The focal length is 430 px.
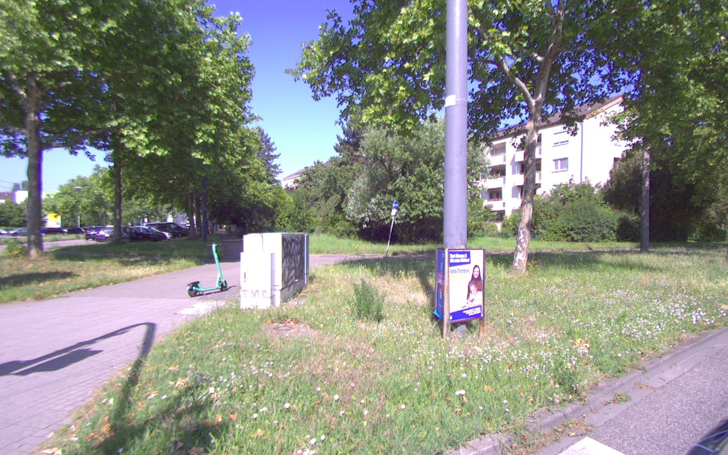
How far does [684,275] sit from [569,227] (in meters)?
23.7

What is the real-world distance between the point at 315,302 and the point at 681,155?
38301 mm

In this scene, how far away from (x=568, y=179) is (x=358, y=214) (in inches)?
1060

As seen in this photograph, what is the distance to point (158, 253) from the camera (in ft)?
71.7

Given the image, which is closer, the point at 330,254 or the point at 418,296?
the point at 418,296

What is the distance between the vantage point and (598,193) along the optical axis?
3826 centimetres

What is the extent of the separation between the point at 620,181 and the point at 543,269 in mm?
32874

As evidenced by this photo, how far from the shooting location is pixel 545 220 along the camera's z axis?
3494 cm

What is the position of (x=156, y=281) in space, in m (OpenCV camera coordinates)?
(-6.32, 1.57, 12.97)

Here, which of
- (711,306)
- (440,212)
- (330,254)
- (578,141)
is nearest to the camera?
(711,306)

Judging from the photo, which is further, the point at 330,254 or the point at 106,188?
the point at 106,188

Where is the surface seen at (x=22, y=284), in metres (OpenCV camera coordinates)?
(-9.14, 1.48, 11.42)

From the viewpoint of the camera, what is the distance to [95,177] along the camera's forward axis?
33336 millimetres

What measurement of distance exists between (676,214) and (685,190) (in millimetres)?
2692

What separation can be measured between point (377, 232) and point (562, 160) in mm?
27049

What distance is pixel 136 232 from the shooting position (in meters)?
35.6

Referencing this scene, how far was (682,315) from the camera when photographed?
20.3ft

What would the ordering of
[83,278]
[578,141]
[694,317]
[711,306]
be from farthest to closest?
[578,141] > [83,278] > [711,306] > [694,317]

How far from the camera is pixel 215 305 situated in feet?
28.7

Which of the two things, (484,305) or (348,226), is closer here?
(484,305)

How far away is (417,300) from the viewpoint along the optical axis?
8061 mm

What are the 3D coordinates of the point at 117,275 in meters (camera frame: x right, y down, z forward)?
(-7.60, 1.43, 13.15)

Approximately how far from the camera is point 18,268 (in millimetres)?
13866
